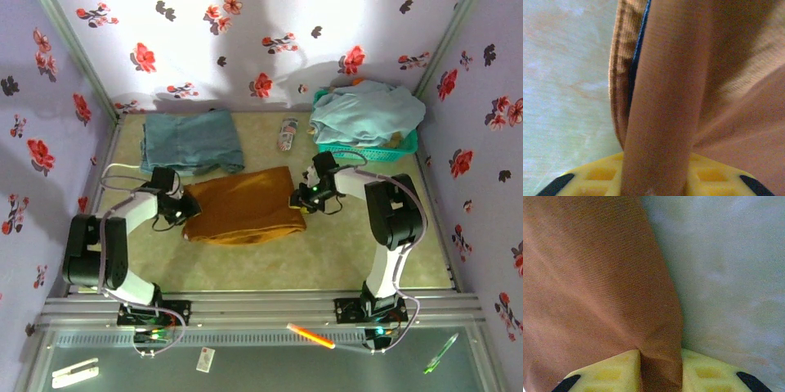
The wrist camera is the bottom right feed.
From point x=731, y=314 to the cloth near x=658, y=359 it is 0.040 meters.
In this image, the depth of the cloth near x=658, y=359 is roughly 0.078 meters.
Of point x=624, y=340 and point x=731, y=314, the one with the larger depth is point x=624, y=340.
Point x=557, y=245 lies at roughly 0.080 meters from the camera.
